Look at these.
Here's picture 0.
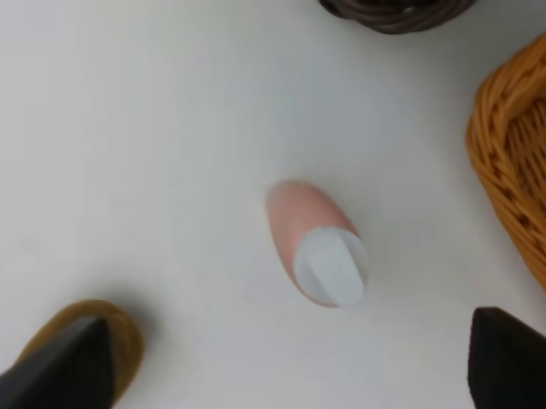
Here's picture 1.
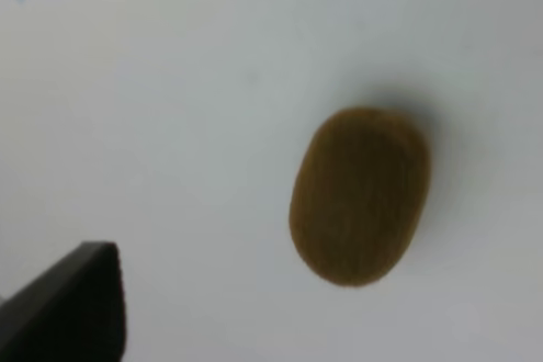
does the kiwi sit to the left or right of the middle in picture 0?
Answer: Left.
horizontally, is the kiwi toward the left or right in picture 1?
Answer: Right.
